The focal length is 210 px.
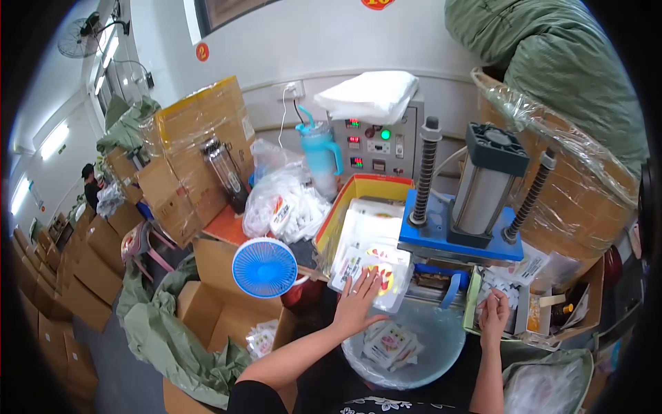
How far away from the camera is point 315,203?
69.3cm

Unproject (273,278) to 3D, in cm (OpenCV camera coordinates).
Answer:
(-15.6, 17.3, 50.4)

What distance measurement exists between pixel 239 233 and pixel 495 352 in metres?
0.847

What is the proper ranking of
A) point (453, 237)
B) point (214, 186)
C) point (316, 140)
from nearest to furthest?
1. point (453, 237)
2. point (316, 140)
3. point (214, 186)

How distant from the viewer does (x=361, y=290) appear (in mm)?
472

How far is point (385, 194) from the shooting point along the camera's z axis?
691 mm

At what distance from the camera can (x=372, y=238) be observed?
0.565 metres

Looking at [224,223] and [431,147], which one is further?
[224,223]

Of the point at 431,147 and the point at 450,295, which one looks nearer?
the point at 431,147

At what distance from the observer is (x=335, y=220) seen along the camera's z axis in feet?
2.045

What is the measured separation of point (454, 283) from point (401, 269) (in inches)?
5.49

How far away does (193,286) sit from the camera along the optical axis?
837 mm

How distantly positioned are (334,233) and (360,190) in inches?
7.71

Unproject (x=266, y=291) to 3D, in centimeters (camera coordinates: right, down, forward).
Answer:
(-17.9, 21.1, 50.4)

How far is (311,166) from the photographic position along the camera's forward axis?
2.347 feet

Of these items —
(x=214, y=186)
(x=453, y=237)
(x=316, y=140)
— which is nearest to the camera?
(x=453, y=237)

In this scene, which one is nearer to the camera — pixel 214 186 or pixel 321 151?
pixel 321 151

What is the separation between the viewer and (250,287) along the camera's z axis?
1.601ft

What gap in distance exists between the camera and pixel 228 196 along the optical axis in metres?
0.742

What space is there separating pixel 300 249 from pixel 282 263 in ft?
0.407

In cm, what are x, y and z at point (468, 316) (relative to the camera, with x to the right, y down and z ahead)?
(31.0, 24.5, 37.0)

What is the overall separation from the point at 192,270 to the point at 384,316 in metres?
1.285

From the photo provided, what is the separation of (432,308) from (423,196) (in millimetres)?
433
